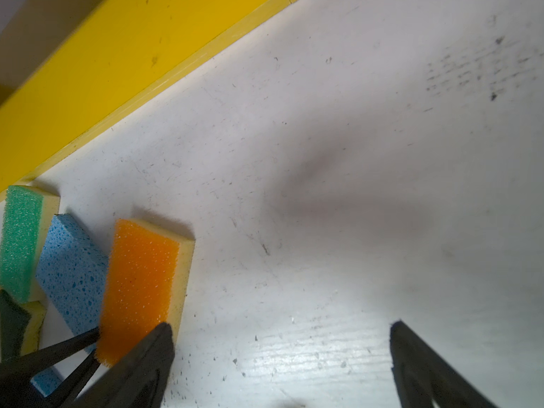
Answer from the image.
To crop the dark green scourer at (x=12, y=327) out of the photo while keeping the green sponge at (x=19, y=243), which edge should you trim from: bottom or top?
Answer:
Bottom
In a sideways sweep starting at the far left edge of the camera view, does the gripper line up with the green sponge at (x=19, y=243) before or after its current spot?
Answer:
Before
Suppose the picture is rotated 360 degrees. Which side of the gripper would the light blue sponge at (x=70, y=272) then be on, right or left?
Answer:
Left
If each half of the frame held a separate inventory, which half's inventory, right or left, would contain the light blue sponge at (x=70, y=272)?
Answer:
Left
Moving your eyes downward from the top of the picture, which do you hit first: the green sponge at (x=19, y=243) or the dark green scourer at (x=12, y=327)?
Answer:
The green sponge
